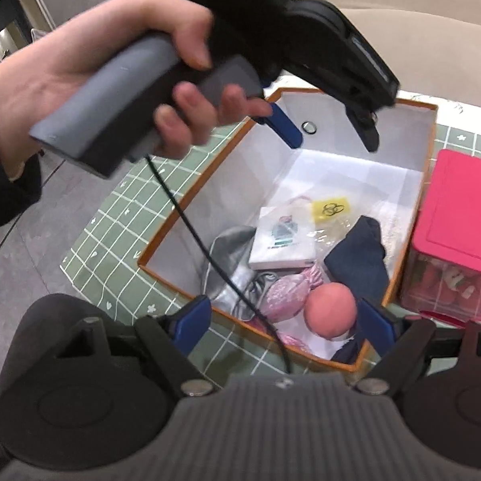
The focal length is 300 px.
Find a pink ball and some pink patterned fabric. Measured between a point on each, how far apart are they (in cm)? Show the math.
Pink ball: pixel (331, 311), depth ≈ 26.8 cm
Pink patterned fabric: pixel (288, 295), depth ≈ 29.1 cm
Difference in the image plane ≈ 4.1 cm
Depth difference = 29.1 - 26.8 = 2.3 cm
Straight-line distance = √(difference in the image plane² + depth difference²) = √(4.1² + 2.3²) = 4.7 cm
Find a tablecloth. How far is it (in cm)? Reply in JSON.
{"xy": [106, 217], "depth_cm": 49.8}
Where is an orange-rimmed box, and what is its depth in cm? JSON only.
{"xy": [199, 195], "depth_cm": 30.6}
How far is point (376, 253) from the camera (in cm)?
30.5
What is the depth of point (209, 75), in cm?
13.5
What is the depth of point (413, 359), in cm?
6.6
